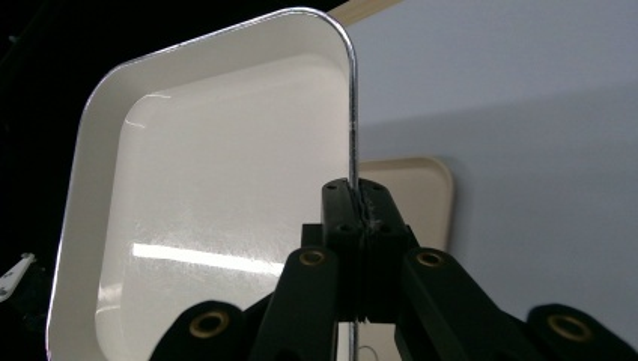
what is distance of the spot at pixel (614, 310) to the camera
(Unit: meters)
Approximately 0.174 m
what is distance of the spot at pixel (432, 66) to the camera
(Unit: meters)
Approximately 0.329 m
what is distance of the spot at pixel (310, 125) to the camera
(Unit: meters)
Approximately 0.167 m
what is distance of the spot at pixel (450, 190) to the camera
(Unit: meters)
Approximately 0.253 m
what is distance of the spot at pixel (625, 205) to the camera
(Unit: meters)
Approximately 0.188 m
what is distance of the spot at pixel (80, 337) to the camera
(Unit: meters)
Approximately 0.199 m
